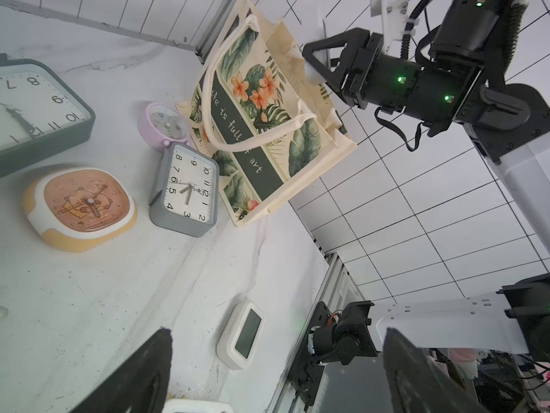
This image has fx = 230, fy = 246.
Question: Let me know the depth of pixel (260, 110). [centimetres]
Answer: 38.8 centimetres

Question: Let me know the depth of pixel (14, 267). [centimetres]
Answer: 23.6 centimetres

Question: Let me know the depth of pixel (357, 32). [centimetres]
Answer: 29.2 centimetres

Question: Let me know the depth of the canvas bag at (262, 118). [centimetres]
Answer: 39.1 centimetres

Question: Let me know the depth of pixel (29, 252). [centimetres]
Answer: 24.9 centimetres

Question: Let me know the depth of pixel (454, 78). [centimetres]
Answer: 27.2 centimetres

